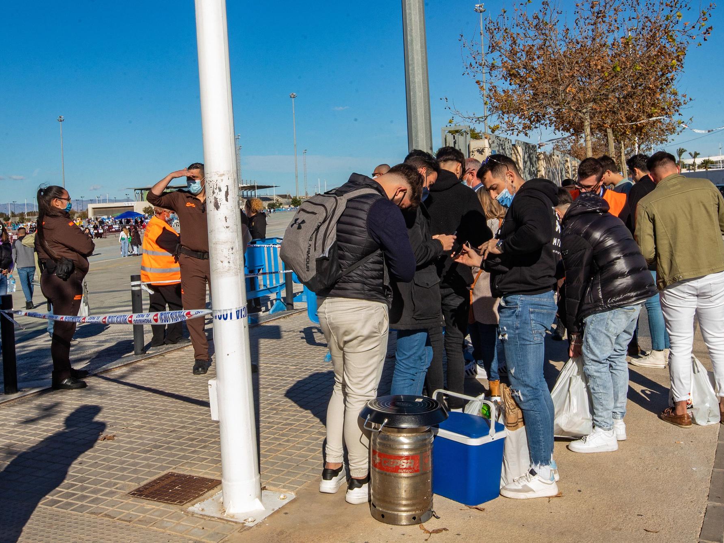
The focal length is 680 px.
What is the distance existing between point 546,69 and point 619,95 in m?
2.88

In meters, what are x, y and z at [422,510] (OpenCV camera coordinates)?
(0.34, 1.32, 3.75)

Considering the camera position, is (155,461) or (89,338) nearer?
(155,461)

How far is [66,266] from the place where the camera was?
6559 millimetres

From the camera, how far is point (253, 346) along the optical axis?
883 centimetres

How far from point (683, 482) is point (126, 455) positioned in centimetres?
378

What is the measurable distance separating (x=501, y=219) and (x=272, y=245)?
6.57 metres

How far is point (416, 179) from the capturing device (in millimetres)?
4161

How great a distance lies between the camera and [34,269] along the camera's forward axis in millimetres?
15412

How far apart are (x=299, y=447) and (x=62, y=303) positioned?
3.16 m

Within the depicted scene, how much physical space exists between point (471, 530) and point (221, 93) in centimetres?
273

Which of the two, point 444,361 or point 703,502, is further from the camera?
point 444,361

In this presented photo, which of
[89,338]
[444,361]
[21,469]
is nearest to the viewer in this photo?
[21,469]

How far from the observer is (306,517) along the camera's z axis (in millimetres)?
3835

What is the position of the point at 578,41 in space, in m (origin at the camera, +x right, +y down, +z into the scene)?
(5.76, -6.12, 18.00)

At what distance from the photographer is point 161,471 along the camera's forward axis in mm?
4613

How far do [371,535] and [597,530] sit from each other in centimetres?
120

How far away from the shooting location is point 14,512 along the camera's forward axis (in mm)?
4029

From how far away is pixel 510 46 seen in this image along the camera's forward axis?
1841 centimetres

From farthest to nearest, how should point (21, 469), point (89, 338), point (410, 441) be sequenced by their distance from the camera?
point (89, 338)
point (21, 469)
point (410, 441)

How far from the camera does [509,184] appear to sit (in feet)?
14.5

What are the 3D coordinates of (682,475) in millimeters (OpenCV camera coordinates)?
(2025, 1292, 4265)

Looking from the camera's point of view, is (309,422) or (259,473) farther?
(309,422)
